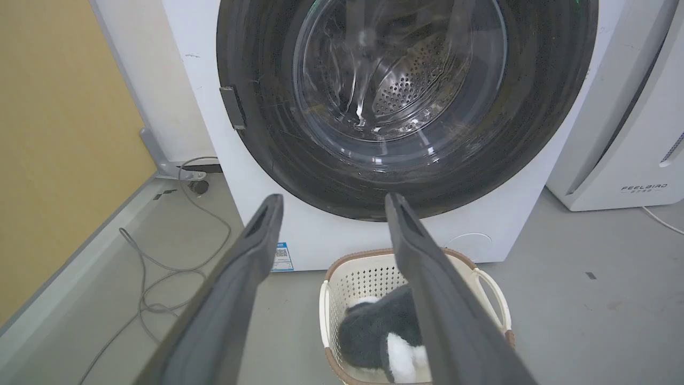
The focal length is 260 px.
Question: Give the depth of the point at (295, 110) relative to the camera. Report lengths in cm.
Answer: About 41.7cm

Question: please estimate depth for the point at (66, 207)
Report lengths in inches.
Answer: About 27.0in

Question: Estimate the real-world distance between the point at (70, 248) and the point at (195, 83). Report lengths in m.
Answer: About 0.706m

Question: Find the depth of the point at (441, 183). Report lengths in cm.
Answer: About 44.7cm

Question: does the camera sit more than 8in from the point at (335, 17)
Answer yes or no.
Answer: Yes

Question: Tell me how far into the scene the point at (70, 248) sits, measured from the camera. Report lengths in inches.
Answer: About 27.3in

